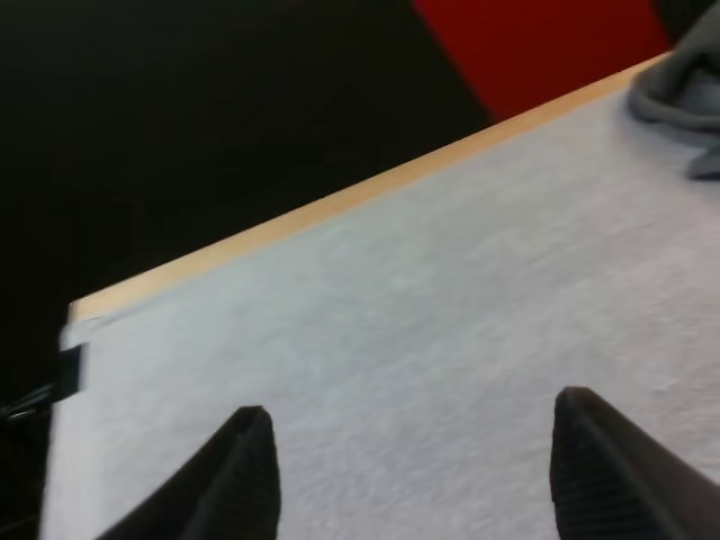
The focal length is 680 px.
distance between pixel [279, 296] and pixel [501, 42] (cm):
49
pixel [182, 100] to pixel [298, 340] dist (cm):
47
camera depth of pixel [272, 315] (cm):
70
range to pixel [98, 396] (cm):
72
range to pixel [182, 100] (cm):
95
